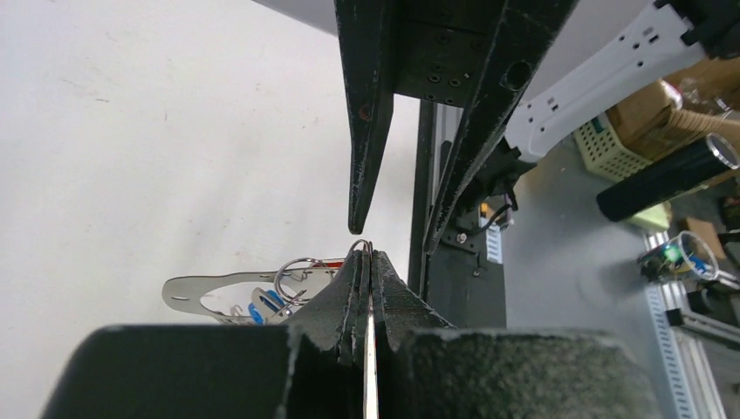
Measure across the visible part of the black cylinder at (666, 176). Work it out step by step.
Actual size ~ 6.8 cm
Edges: (659, 160), (675, 195)
Apparent size = sqrt((675 - 659)**2 + (195 - 160)**2) = 38 px
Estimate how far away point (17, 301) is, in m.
0.326
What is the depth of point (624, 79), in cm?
37.3
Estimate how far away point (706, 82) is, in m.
0.773
